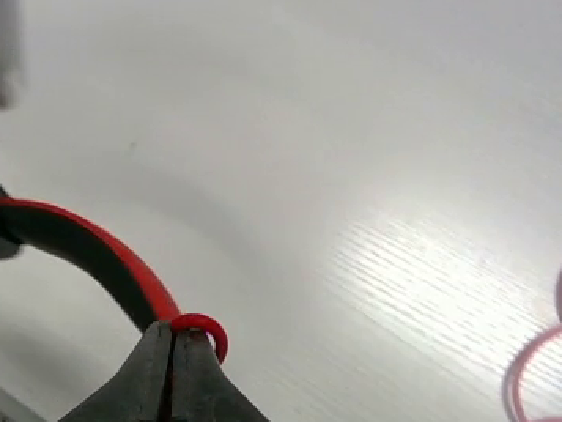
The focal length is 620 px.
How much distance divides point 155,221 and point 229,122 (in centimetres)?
8.9

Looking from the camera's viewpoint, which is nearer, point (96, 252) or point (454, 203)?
point (96, 252)

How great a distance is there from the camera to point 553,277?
41.8cm

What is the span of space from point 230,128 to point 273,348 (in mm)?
158

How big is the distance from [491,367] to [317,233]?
13.7cm

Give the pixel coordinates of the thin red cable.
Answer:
(218,334)

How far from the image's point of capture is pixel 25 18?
18.58 inches

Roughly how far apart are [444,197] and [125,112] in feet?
0.757

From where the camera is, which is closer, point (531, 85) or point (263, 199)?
point (263, 199)

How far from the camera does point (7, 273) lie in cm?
40.9

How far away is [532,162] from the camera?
443 mm

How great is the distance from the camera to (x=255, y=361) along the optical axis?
1.295 ft

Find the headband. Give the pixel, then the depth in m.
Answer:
[92,252], 0.226 m

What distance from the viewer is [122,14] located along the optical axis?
1.555 ft

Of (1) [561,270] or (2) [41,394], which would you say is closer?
(2) [41,394]

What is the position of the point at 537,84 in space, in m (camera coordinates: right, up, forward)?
(0.176, 0.087, 0.462)

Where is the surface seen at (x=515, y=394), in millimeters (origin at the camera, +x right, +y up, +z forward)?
(143, -113, 393)

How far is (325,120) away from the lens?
1.475 ft

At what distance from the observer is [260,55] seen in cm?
46.5
